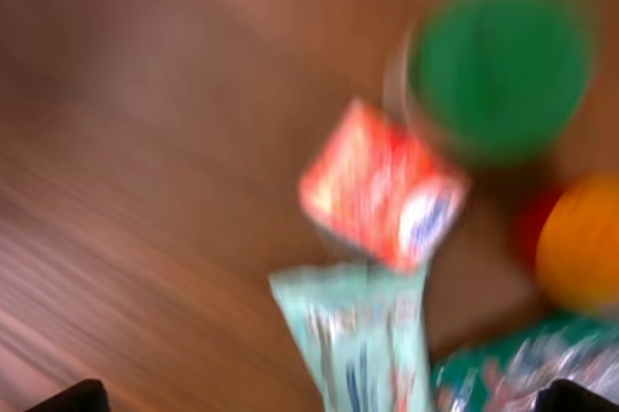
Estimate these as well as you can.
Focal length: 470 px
To slide the pale-green plastic packet located at (x=349, y=305) toward the green plastic lid located at (x=499, y=73), which way do I push it, left or right, from the camera's view?
Answer: Right.
If I stand where the camera is, which way do I move my hand to go from the green plastic lid located at (x=499, y=73) to the pale-green plastic packet located at (x=349, y=305), left or right?
Answer: Left.
